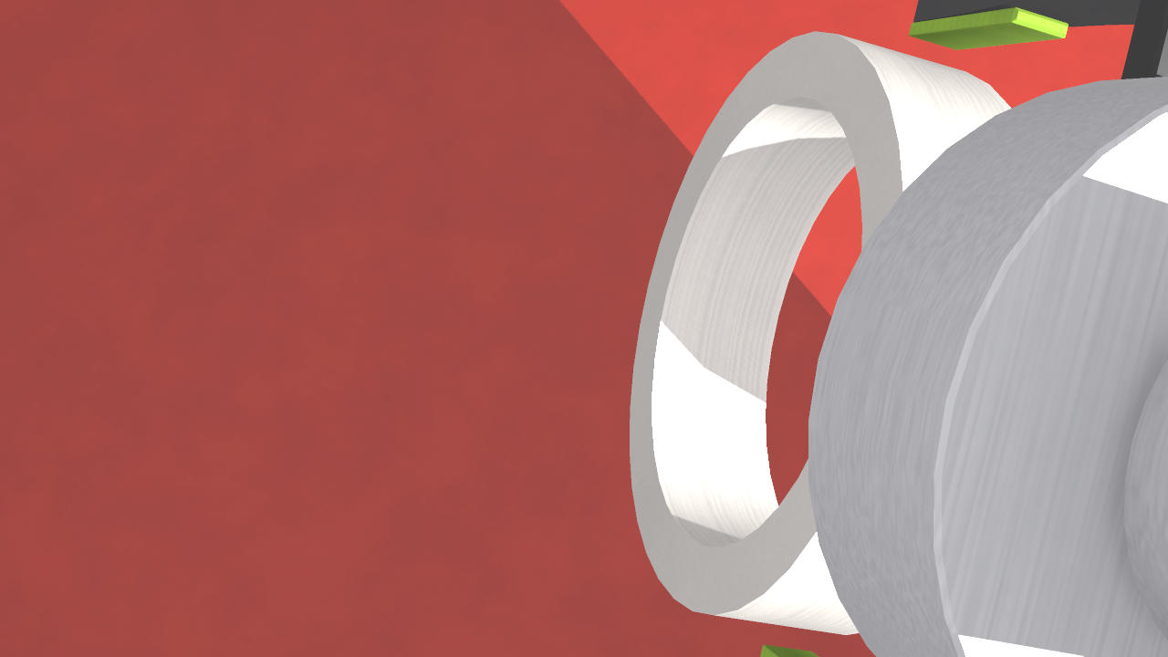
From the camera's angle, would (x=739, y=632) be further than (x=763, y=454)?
Yes

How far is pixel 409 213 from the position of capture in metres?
1.163

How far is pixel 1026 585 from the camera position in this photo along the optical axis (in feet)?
0.453

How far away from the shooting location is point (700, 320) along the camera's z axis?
0.935ft

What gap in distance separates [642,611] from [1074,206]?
996mm

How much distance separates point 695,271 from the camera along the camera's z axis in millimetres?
283

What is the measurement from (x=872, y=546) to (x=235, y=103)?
109.4cm

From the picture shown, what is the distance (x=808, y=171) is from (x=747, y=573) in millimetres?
83

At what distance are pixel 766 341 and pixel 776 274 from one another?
0.013 metres

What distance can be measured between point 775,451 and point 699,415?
860 millimetres

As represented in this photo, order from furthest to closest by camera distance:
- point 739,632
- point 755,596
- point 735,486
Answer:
1. point 739,632
2. point 735,486
3. point 755,596

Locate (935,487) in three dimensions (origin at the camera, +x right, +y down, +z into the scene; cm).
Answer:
(3.2, 1.4, 13.4)

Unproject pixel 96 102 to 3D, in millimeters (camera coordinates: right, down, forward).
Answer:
(-389, -180, 1179)

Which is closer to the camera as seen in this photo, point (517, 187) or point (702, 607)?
point (702, 607)

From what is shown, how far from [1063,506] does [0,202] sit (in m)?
1.148

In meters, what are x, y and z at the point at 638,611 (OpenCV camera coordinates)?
(0.041, 0.212, 1.106)

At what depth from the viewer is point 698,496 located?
26.7 cm

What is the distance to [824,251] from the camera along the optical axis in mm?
1158

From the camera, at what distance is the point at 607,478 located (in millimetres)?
1124

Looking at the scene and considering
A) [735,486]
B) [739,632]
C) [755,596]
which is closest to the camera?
[755,596]

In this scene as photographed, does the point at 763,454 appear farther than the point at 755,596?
Yes

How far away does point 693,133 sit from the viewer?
117.6 centimetres

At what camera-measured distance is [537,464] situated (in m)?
1.126
